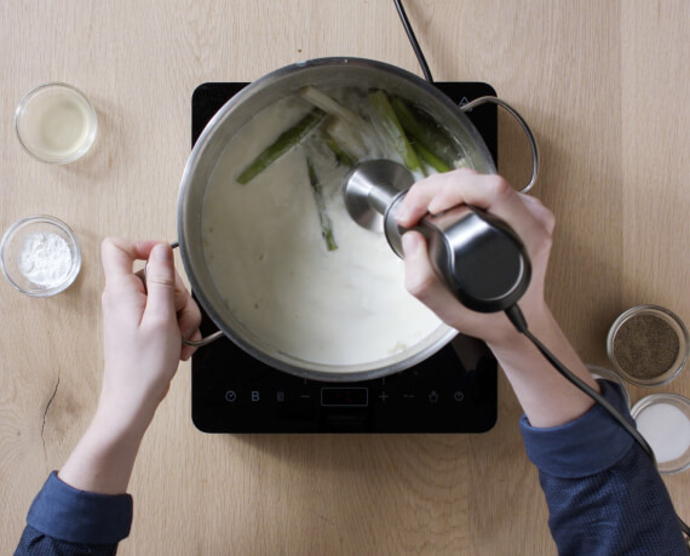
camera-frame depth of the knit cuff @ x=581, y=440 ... 781 mm.
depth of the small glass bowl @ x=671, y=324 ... 906 mm.
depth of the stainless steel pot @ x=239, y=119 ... 805 mm.
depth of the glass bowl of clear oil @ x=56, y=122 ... 915 mm.
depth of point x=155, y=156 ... 918 mm.
